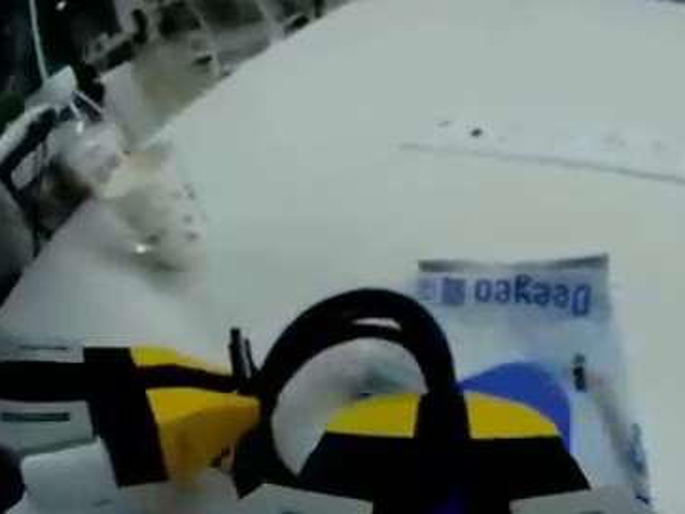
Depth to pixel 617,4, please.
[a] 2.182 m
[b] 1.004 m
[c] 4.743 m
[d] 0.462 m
d
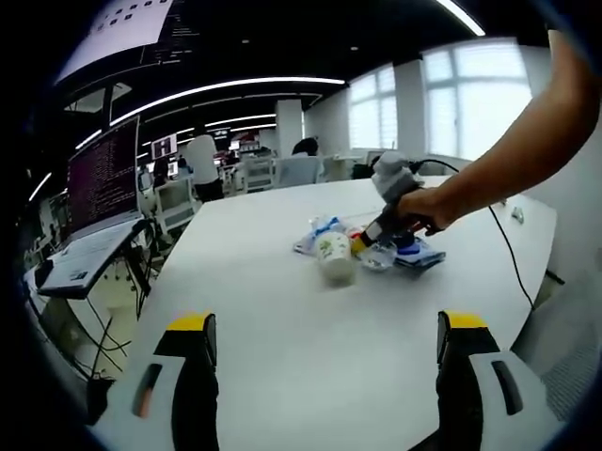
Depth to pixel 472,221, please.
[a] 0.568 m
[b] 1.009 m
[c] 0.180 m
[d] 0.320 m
a
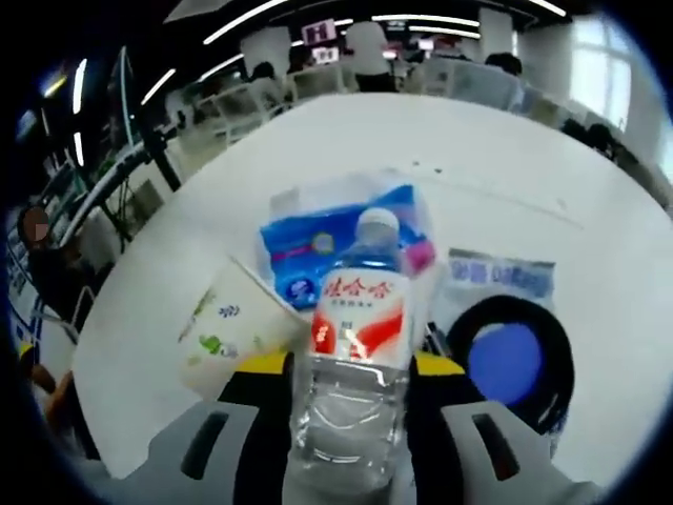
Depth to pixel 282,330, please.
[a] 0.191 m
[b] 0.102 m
b
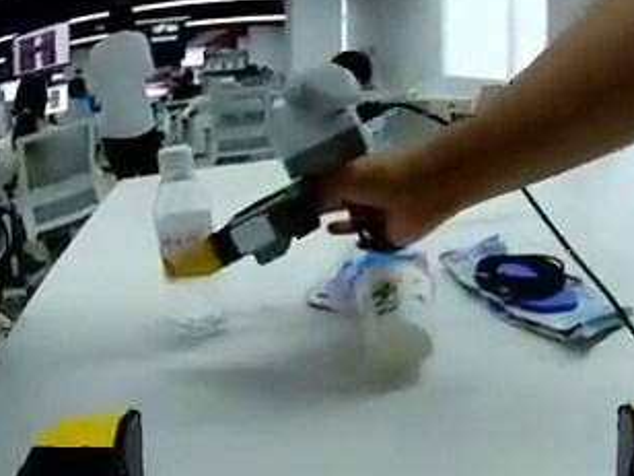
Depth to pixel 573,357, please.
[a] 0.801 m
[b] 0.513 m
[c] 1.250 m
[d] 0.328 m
d
